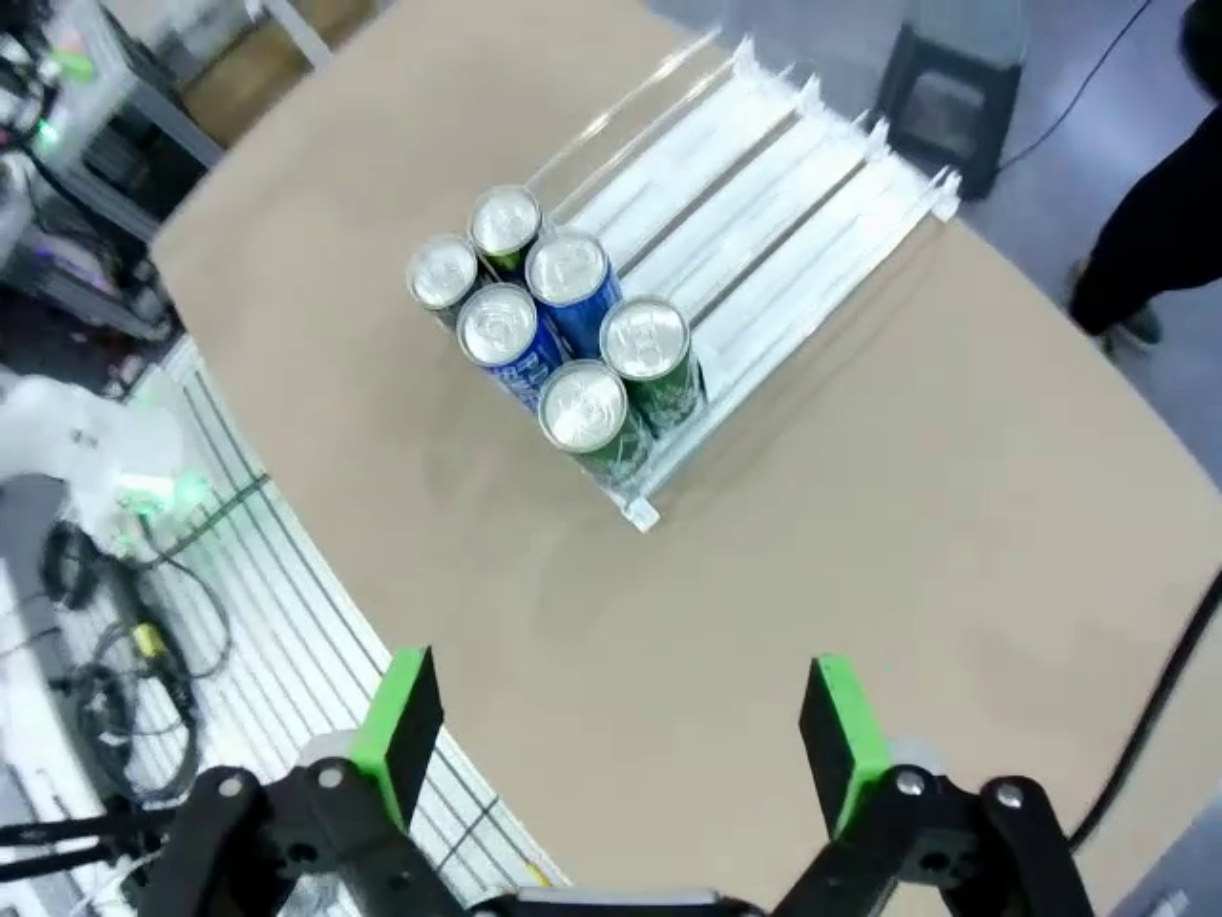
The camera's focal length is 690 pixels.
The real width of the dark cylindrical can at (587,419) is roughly 47 mm.
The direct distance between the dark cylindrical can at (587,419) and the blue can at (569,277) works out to 90 mm.
